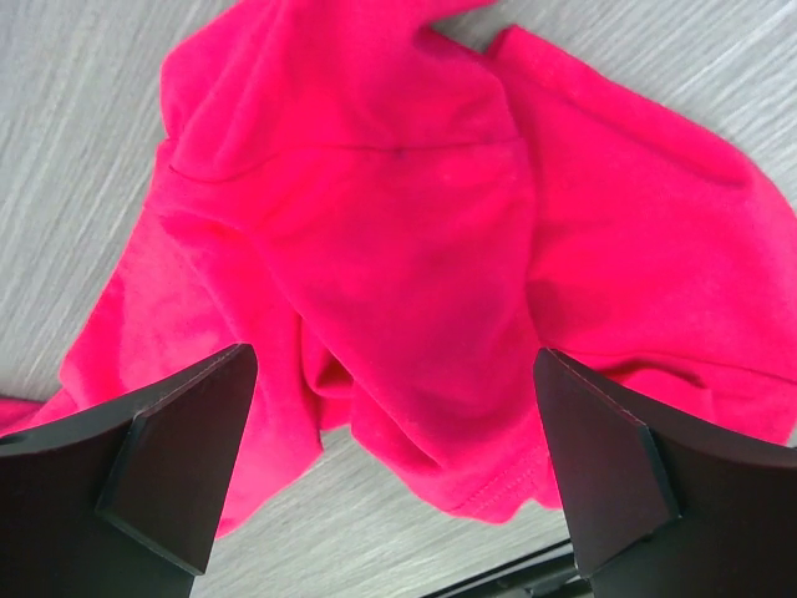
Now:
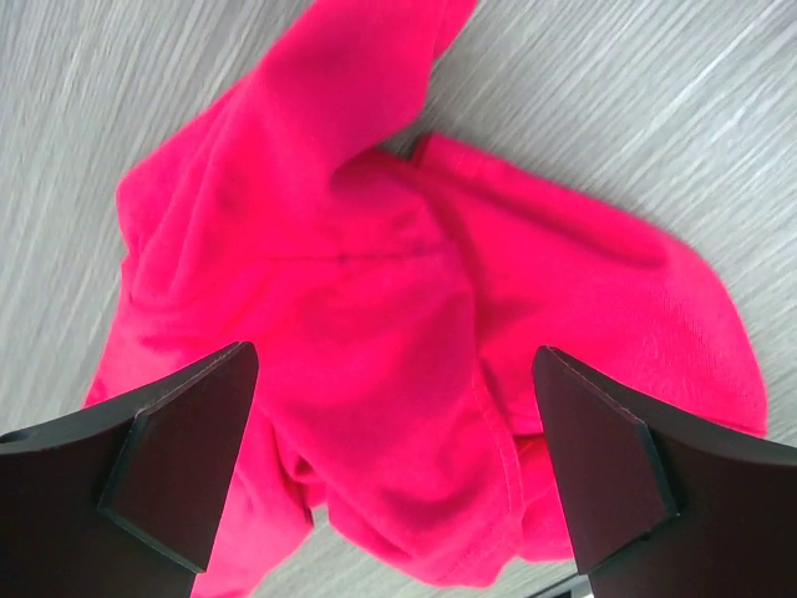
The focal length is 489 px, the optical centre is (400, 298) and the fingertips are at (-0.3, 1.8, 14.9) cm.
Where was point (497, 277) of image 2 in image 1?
[563, 185]
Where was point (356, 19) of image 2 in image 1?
out of view
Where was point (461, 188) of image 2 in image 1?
[536, 88]
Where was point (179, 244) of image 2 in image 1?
[225, 124]
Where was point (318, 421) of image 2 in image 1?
[352, 318]
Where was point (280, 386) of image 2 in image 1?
[315, 278]
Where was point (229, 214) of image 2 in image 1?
[283, 94]
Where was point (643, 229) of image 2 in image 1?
[725, 150]
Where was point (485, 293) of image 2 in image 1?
[547, 201]
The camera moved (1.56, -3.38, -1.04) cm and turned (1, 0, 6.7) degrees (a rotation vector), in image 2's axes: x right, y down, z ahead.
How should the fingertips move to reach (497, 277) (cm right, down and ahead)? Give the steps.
Same point in image 1: (563, 185)
Lens distortion: small
With the camera's turn undone = (563, 185) rotated by (-1, 0, -6.7) degrees = (549, 176)
Shift in y = 176 − 277 = -101 px
Pixels from centre = 176 − 298 = -122 px
Depth = (focal length × move down − pixels from centre × move ahead) / shift = (489 × (-3.38) − (-122) × (-1.04)) / (-101) = (-1652.82 − 126.88) / (-101) = -1779.7 / (-101) = 17.6 cm
Right of the camera = (x − centre x) × depth / focal length = (497 − 400) × 17.6 / 489 = 3.5 cm
Down from the camera = (y − centre y) × depth / focal length = (277 − 298) × 17.6 / 489 = -0.8 cm
Offset = (right, down, depth) − fingertips = (3.5, -0.8, 17.6) − (-0.3, 1.8, 14.9) = (3.8, -2.6, 2.7) cm
Would the fingertips close on that exact spot? no
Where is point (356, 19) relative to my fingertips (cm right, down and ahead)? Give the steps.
Same point in image 1: out of view, so can't triangulate
Depth ≈ 13.4 cm
Right of the camera = (x − centre x) × depth / focal length = (356 − 400) × 13.4 / 489 = -1.2 cm
Down from the camera = (y − centre y) × depth / focal length = (19 − 298) × 13.4 / 489 = -7.6 cm
Offset = (right, down, depth) − fingertips = (-1.2, -7.6, 13.4) − (-0.3, 1.8, 14.9) = (-0.9, -9.4, -1.5) cm
Would the fingertips close on that exact spot? no
